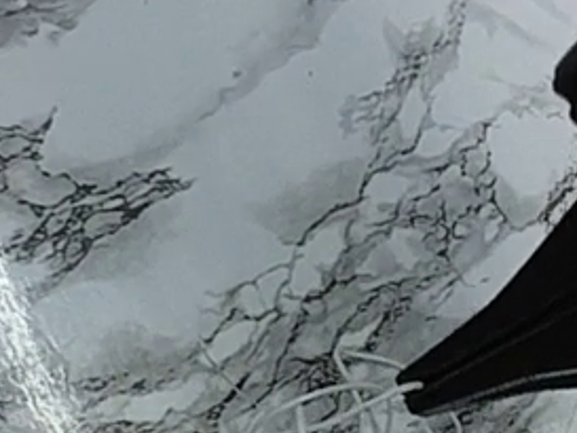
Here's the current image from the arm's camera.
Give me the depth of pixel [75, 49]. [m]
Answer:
approximately 0.268 meters
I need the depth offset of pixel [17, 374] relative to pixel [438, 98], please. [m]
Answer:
approximately -0.111 meters
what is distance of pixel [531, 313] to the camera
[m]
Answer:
approximately 0.159 meters
